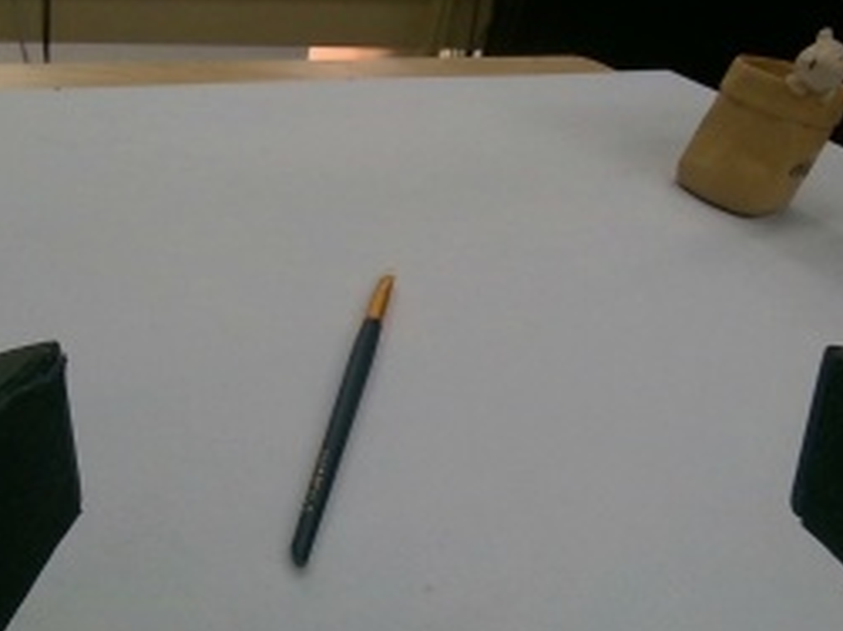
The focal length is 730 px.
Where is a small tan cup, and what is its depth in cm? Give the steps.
Location: (760, 132)
Edges: (711, 109), (812, 162)
Span in the image = sqrt((812 - 711)^2 + (162 - 109)^2) = 114 px
True span ≈ 6.6 cm
Distance from the camera = focal length * true span / span in the image = 730 * 6.6 / 114 = 42.3 cm
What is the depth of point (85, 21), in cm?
145.4
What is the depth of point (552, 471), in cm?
22.3
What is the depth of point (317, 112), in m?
0.44
